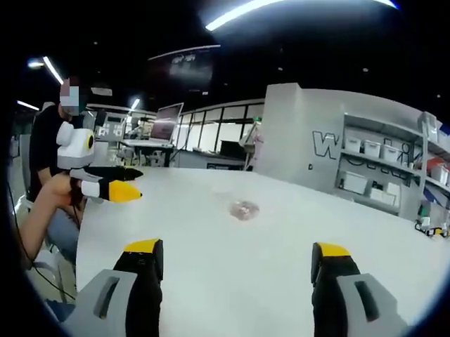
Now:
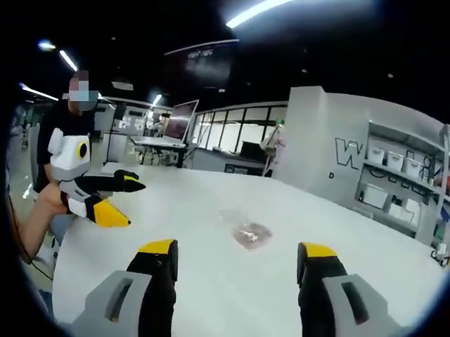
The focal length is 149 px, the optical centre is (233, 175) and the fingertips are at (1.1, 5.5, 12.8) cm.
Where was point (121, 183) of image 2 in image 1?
[122, 173]
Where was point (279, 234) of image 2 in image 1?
[269, 219]
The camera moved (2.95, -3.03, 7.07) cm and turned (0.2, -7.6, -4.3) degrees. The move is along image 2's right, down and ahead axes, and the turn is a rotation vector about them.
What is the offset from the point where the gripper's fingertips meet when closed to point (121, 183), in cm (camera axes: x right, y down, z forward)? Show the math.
Match in image 1: (122, 173)
Lens distortion: too large to triangulate
Depth: about 22.1 cm
Right of the camera: about -20.9 cm
Down from the camera: about 1.6 cm
From the fingertips = (right, down, depth) - fingertips = (-20.9, 1.6, 22.1) - (1.1, 5.5, 12.8) = (-22.0, -3.9, 9.3) cm
Is that point where the fingertips would close? no
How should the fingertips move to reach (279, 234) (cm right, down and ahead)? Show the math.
Match in image 1: (269, 219)
Lens distortion: too large to triangulate
Depth: about 33.6 cm
Right of the camera: about 11.5 cm
Down from the camera: about 14.9 cm
From the fingertips = (right, down, depth) - fingertips = (11.5, 14.9, 33.6) - (1.1, 5.5, 12.8) = (10.4, 9.4, 20.8) cm
Is that point where the fingertips would close? no
